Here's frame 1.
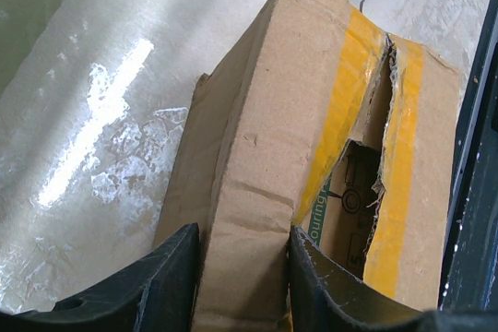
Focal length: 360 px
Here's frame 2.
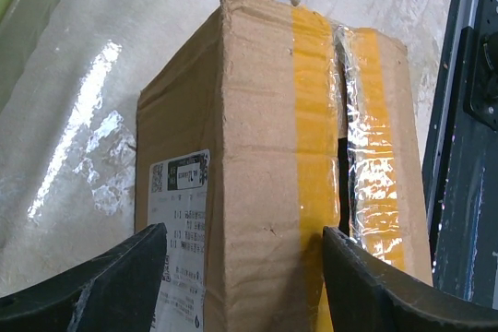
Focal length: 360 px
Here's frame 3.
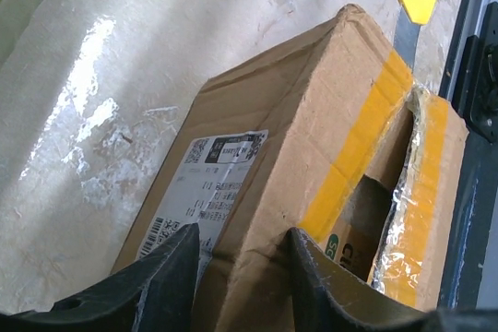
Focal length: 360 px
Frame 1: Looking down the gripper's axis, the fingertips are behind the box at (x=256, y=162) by 0.4in.
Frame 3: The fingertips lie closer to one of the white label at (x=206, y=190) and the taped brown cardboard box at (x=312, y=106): the white label.
